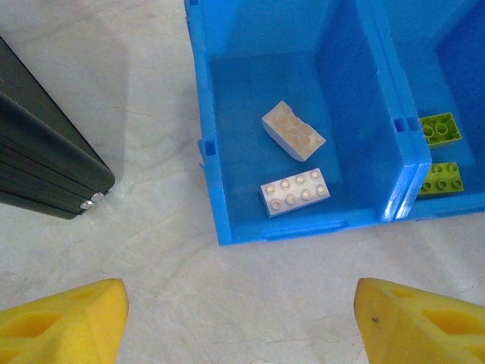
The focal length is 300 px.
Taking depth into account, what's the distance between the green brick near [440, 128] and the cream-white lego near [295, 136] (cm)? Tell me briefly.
Straight line: 16.3 cm.
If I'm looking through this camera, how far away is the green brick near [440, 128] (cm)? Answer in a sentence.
Its depth is about 32.3 cm.
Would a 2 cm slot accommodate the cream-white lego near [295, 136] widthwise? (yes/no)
No
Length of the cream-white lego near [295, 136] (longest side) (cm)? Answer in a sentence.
It's about 6.3 cm long.
